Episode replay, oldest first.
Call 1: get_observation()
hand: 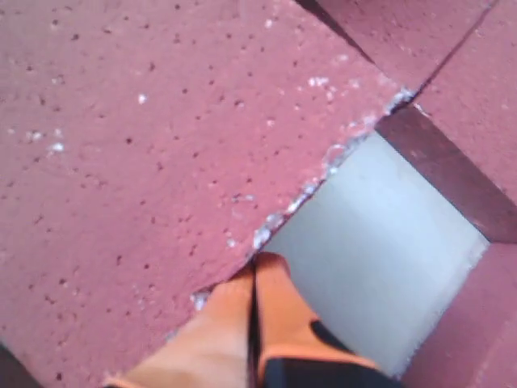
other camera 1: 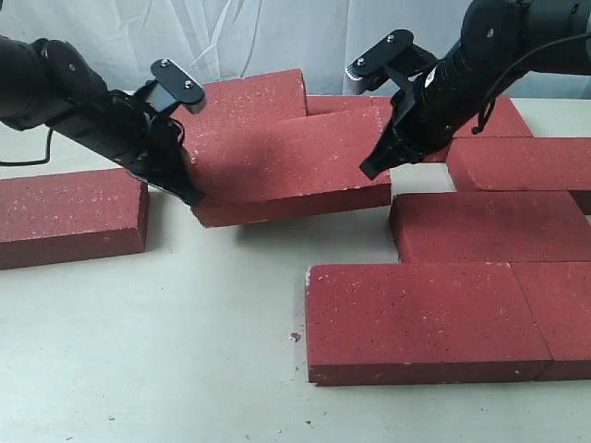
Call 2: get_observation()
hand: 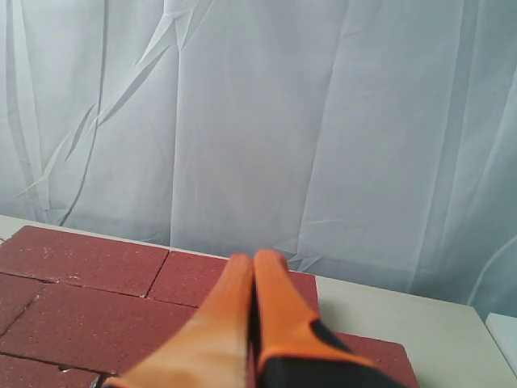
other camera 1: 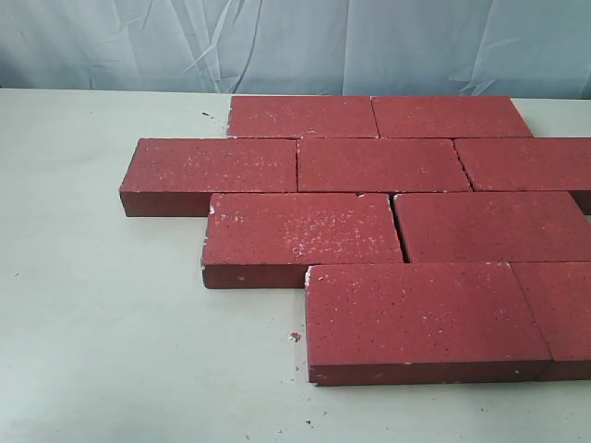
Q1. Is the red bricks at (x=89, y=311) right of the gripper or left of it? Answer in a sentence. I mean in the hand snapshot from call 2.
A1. I'm going with left.

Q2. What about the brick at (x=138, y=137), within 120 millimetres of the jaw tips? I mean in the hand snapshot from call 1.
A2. yes

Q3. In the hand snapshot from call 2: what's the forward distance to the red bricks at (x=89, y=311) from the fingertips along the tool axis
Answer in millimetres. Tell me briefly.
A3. 308 millimetres from the fingertips.

